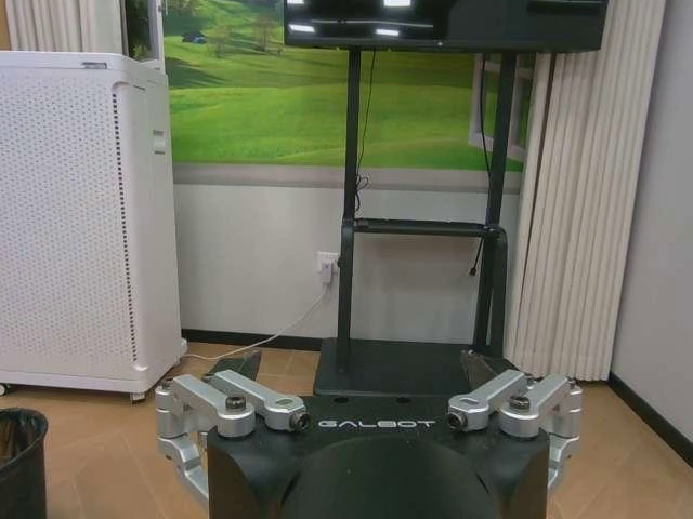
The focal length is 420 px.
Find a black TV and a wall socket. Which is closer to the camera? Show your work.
Black TV: pixel (462, 26), depth ≈ 125.9 cm
Wall socket: pixel (328, 267), depth ≈ 169.4 cm
Comparison: 125.9 < 169.4
Closer: black TV
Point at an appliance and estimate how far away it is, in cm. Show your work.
Position in the image: (90, 319)
Opposite edges: (92, 53), (92, 388)
Span in the image = 388 - 53 = 335 px
Actual span ≈ 99.2 cm
Distance = focal length · actual span / span in the image = 420 · 99.2 / 335 = 124.4 cm
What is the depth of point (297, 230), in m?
1.702
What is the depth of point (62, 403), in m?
1.353
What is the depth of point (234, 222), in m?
1.718
